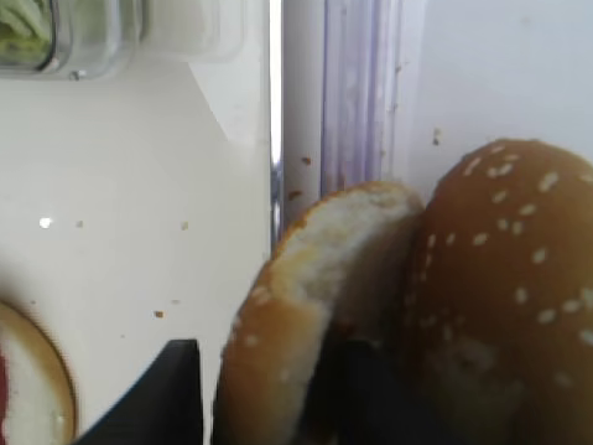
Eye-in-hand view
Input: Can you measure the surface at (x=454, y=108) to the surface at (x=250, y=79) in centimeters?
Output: 5.8
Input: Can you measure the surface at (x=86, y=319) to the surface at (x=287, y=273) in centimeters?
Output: 14.1
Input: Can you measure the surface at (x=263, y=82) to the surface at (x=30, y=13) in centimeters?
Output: 6.5
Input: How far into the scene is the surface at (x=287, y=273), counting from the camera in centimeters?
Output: 9.6
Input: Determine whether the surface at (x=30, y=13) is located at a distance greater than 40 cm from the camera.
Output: nope
